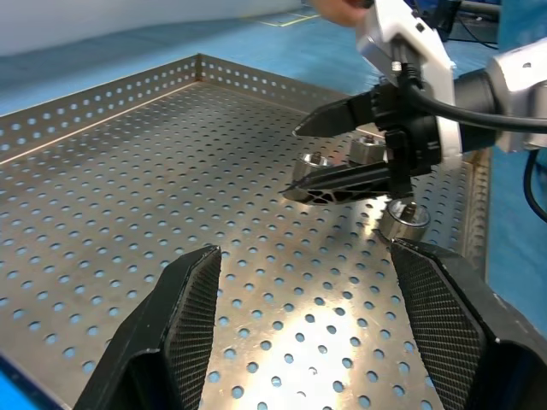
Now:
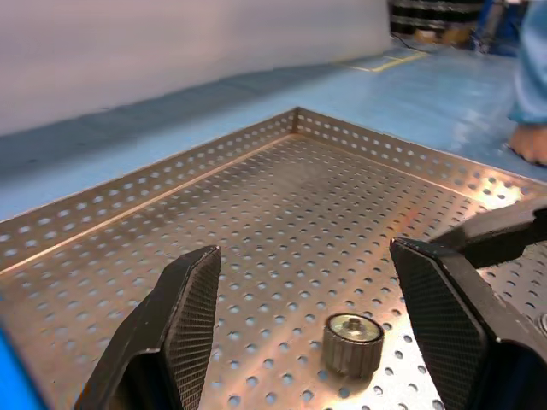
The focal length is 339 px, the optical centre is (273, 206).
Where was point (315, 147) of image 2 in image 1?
[220, 92]
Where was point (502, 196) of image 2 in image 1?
hidden
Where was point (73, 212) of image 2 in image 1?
out of view
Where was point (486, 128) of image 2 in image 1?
hidden
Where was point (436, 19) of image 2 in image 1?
out of view
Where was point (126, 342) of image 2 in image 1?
on the gripper
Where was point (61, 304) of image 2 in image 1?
out of view
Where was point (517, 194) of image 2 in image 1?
hidden
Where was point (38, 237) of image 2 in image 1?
out of view
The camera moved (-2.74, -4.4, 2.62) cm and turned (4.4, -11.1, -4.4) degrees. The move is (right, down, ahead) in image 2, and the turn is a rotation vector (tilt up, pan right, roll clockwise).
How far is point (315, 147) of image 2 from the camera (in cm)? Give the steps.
In image 1: (220, 92)
Lens distortion: small
Corrected for the turn = (220, 92) rotated by (-4.4, 11.1, 4.4) degrees = (294, 120)
Parallax in y = 120 − 147 = -27 px
Pixels from centre = 120 − 206 = -86 px
Depth = (focal length × move down − pixels from centre × move ahead) ÷ parallax = (339 × (-4.4) − (-86) × 2.62) ÷ (-27) = (-1491.6 − (-225.32)) ÷ (-27) = -1266.28 ÷ (-27) = 46.9 cm
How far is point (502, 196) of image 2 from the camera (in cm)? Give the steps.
In image 1: hidden, so can't triangulate
Depth ≈ 35.3 cm
